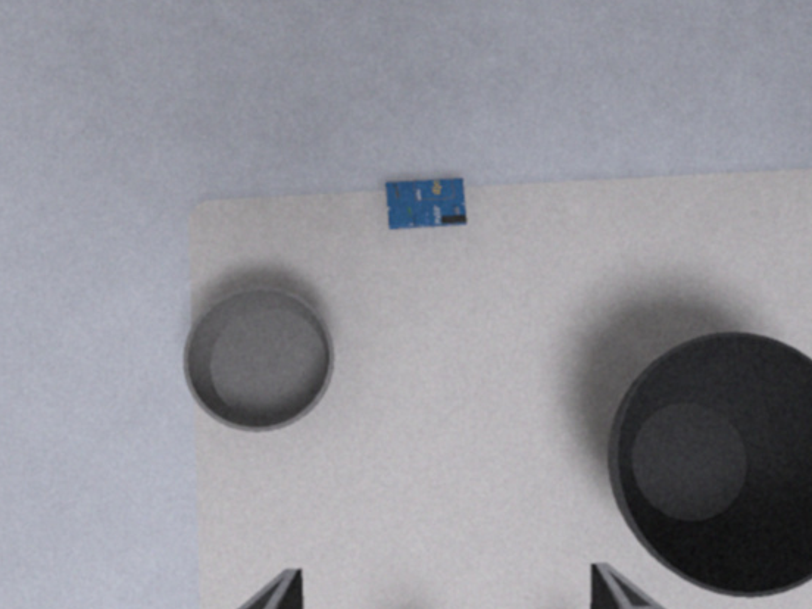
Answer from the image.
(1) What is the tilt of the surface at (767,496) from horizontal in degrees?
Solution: 54 degrees.
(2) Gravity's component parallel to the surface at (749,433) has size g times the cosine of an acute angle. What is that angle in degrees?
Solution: 40 degrees.
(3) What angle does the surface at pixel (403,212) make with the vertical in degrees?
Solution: 90 degrees.
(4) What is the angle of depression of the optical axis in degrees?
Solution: 76 degrees.
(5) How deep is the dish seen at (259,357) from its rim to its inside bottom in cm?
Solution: 2.5 cm.
